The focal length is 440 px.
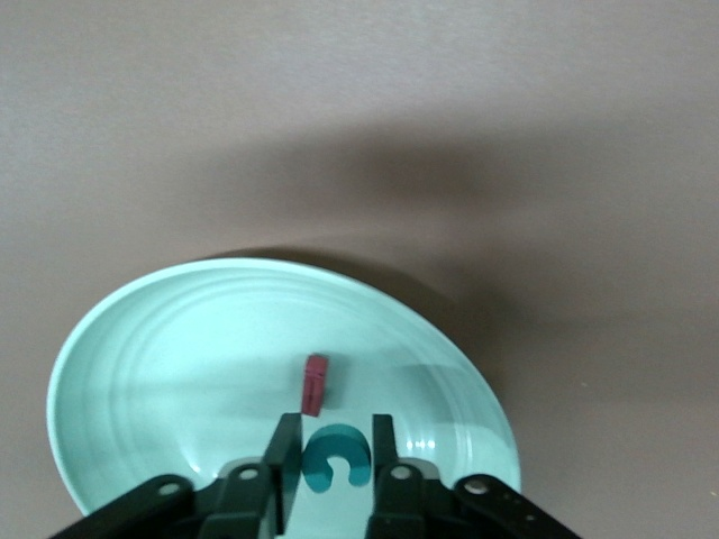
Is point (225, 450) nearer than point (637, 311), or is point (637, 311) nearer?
point (637, 311)

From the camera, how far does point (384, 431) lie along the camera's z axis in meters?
0.145

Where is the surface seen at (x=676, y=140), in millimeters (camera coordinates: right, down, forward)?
(100, -42, 137)

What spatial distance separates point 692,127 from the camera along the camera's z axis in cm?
13.5

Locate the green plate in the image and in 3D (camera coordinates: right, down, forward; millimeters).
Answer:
[134,370], at (-97, 41, 184)

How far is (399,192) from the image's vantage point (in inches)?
6.03

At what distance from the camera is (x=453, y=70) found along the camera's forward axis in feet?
0.449

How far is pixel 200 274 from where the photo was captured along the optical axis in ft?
0.495

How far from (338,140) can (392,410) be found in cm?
10.9

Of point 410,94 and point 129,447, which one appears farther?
point 129,447

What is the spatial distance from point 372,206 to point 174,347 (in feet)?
0.333

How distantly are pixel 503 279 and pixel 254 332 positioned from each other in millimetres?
99

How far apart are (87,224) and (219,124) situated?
7.1 centimetres

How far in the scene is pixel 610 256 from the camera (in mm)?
153

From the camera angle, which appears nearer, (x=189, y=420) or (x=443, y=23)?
(x=443, y=23)

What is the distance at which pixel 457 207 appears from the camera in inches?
6.01

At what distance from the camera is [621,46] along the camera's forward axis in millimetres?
129

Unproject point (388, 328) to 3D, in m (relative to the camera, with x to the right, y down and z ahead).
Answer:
(0.009, 0.020, 0.162)
